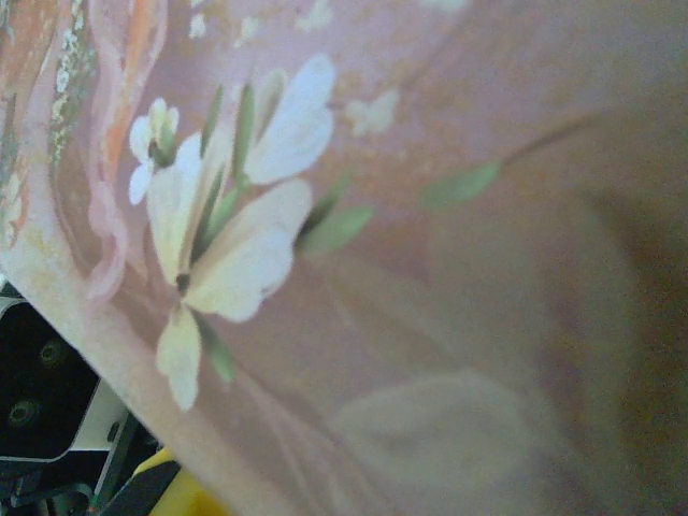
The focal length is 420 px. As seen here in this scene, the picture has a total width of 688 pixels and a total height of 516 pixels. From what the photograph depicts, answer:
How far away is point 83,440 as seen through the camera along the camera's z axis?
0.140m

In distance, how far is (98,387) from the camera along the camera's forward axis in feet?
0.463

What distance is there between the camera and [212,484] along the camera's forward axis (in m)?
0.058

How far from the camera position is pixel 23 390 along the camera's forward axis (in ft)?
0.385

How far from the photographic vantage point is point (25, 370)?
117 mm

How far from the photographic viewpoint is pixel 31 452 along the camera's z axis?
4.79 inches
